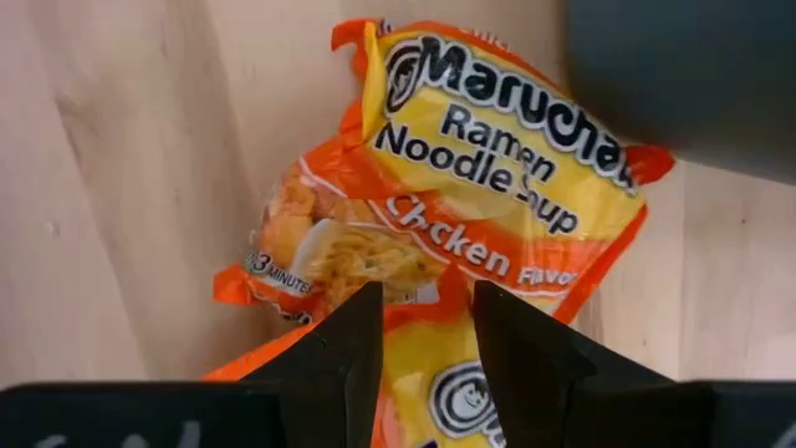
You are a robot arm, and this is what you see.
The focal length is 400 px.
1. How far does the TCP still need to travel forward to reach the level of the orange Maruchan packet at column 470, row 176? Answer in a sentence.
Along the tool axis, the orange Maruchan packet at column 470, row 176 sits beyond the tool tip by 2.3 cm.
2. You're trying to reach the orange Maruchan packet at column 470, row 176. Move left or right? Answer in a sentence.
The orange Maruchan packet at column 470, row 176 lies to the gripper's right.
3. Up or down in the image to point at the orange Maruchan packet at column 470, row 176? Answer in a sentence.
In the wrist camera frame, the gripper points at the orange Maruchan packet at column 470, row 176 by going up.
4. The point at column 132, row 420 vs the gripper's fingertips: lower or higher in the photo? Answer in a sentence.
In the photo, the point at column 132, row 420 appears lower than the gripper's fingertips.
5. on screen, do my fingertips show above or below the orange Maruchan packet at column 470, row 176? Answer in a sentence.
The fingertips appear below the orange Maruchan packet at column 470, row 176 in the frame.
